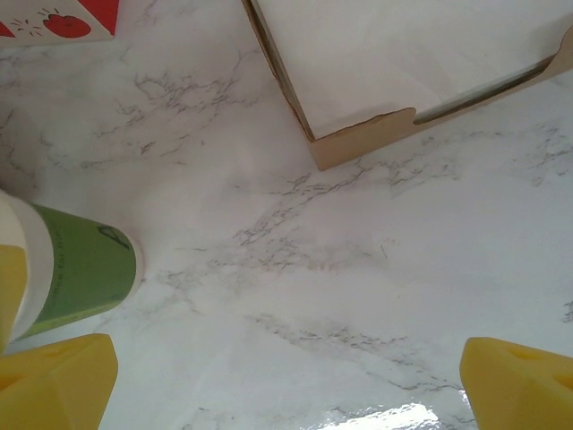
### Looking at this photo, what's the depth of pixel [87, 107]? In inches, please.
Approximately 11.9 inches.

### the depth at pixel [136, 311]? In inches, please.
Maybe 10.6 inches.

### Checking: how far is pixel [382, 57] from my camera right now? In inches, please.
Approximately 8.8 inches.

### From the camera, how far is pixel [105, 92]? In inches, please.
The camera is 11.8 inches from pixel [105, 92].

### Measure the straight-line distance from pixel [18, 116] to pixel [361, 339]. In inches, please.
I get 13.8 inches.

